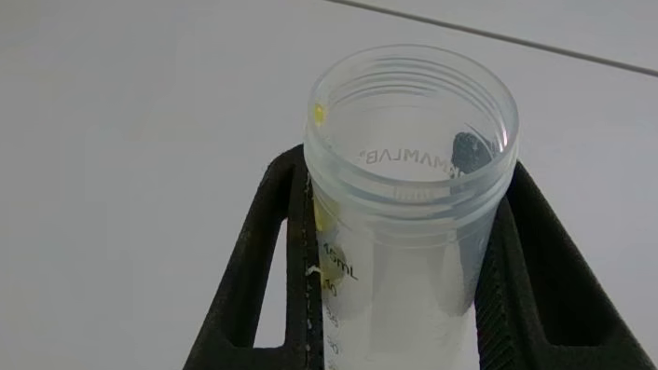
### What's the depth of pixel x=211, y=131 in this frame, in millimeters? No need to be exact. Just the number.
352

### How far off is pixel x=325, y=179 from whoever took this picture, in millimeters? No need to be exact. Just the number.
136

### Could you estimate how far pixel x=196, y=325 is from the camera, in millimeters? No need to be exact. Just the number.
317

